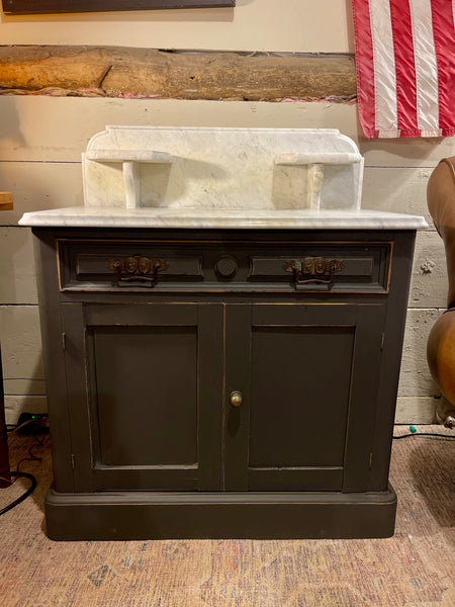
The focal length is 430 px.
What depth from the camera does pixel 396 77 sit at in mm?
1597

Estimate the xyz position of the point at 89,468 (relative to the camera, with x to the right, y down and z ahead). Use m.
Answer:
(-0.41, 0.49, 1.27)

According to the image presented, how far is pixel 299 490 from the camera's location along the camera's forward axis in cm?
131

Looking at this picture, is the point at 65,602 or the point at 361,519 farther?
the point at 361,519

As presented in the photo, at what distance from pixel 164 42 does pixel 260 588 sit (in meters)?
1.78

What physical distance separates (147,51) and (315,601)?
1.82 m

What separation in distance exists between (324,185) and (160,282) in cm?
74

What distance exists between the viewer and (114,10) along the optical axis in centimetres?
153

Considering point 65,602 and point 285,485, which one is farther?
point 285,485

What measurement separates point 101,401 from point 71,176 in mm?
904

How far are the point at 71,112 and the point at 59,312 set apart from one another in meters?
0.86

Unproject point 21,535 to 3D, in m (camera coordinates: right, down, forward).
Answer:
(-0.62, 0.70, 1.31)

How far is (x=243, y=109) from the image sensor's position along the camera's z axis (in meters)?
1.62

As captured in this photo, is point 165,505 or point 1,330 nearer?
point 165,505

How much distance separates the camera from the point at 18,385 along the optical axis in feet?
6.02

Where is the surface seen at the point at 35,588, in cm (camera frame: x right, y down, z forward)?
(-51, 75, 114)

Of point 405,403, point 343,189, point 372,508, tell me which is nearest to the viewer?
point 372,508

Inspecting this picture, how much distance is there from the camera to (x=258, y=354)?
1.22m

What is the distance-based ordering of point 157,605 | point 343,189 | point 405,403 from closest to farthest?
point 157,605
point 343,189
point 405,403

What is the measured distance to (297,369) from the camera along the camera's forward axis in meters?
1.24

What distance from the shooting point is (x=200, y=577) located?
1183 millimetres

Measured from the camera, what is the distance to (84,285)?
1.16 m

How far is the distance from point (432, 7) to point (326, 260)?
3.72 feet
